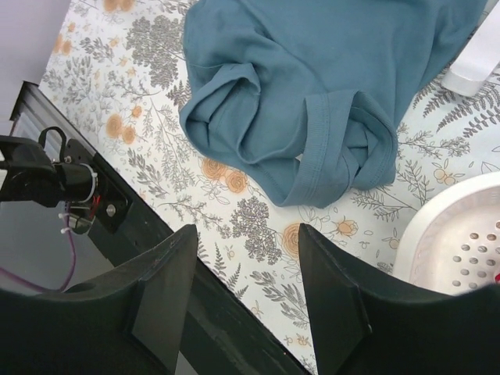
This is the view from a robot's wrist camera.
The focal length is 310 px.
> Robot self-check: advance 0.025m in gripper direction; still short of the white basket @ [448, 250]?
A) No
B) Yes
B)
> Give the lateral move that would center the gripper on the white basket.
A) right by 0.178m
B) left by 0.178m
A)
